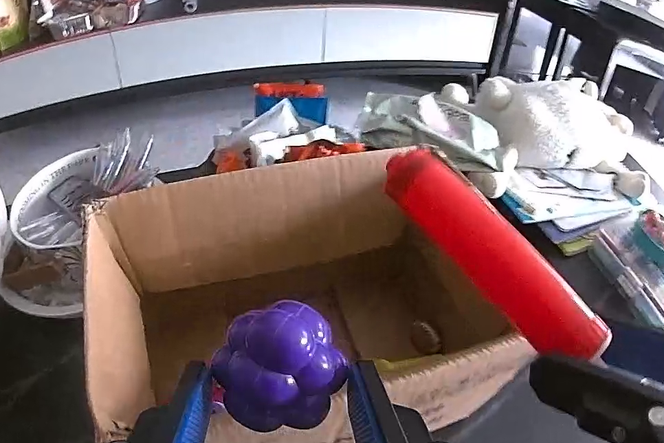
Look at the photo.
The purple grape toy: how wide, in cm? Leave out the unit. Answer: 3.2
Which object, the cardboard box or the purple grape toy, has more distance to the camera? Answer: cardboard box
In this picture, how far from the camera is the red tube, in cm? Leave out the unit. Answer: 12.3
